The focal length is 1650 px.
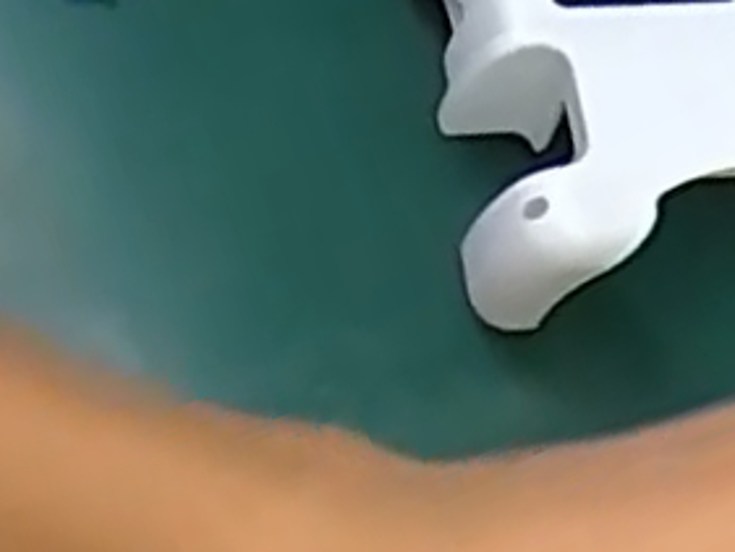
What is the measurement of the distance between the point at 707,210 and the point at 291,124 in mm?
111

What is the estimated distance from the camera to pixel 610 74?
37.1 cm

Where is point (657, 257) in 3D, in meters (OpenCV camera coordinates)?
(0.066, -0.004, 0.373)

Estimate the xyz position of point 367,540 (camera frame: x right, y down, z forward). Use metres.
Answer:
(0.000, 0.042, 0.266)

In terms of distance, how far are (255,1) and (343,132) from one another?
0.05m

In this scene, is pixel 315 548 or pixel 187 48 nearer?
pixel 315 548

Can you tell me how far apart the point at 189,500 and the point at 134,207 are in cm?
15.4

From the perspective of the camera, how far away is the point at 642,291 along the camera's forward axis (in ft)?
1.25

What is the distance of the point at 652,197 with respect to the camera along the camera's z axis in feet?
1.16

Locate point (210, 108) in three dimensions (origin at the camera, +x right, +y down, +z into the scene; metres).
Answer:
(-0.040, -0.043, 0.425)

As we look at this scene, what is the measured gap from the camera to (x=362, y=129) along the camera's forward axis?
0.41m

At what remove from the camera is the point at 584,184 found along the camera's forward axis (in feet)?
1.16

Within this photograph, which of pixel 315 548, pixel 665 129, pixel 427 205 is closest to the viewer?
pixel 315 548

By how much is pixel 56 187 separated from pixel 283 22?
73 millimetres

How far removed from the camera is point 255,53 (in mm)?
430

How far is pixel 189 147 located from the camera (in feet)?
1.39

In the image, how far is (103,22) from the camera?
44.5 centimetres

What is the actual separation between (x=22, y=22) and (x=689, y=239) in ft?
0.63

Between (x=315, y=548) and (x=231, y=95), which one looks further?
(x=231, y=95)

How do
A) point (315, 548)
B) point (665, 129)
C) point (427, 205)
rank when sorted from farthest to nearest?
point (427, 205) → point (665, 129) → point (315, 548)

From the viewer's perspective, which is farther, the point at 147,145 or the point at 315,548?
the point at 147,145

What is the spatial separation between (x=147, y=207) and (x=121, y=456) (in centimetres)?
14.3

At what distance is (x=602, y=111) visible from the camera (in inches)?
14.38
